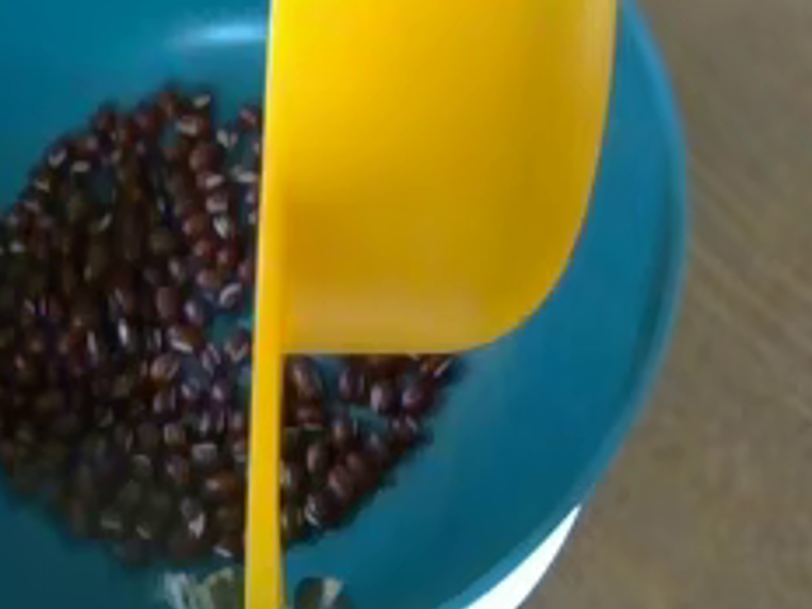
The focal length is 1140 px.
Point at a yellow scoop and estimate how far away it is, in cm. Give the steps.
Pixel: (439, 82)
Edge pixels: (265, 174), (586, 199)
Apparent span = √((586 - 265)² + (199 - 174)²) = 322 px
Physical span ≈ 3.1 cm
Distance = focal length × physical span / apparent span = 1140 × 3.1 / 322 = 11.0 cm
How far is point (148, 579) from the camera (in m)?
0.223
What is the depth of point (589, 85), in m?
0.107
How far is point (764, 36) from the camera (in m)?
0.308
